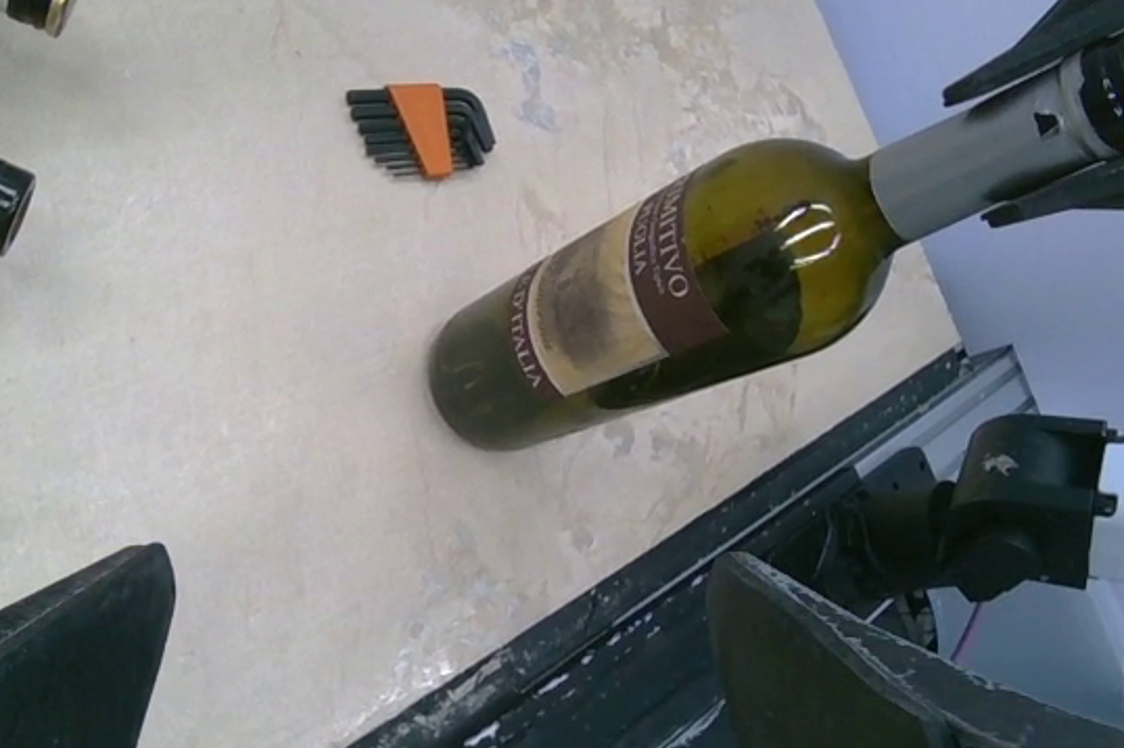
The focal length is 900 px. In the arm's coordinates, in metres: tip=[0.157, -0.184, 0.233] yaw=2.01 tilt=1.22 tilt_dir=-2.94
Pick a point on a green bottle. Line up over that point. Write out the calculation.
Green bottle: pixel (652, 297)
Where the gripper would land: (126, 641)
Gap right in the picture ≈ 0.125 m
Gap up in the picture ≈ 0.111 m
Picture right, in the arm's axes = (cos(yaw), sin(yaw)) = (cos(2.01), sin(2.01)) = (-0.425, 0.905)
Picture up, in the arm's axes = (-sin(yaw), cos(yaw)) = (-0.905, -0.425)
Move = gap right × picture right + gap up × picture up = 0.125 × (-0.425, 0.905) + 0.111 × (-0.905, -0.425) = (-0.154, 0.066) m
Goal = tip + move = (0.157, -0.184) + (-0.154, 0.066) = (0.003, -0.118) m
Length of the move = √((-0.154)² + 0.066²) = 0.168 m
Lined up before the move (within 0.02 m)? 0.168 ≥ 0.02, so no
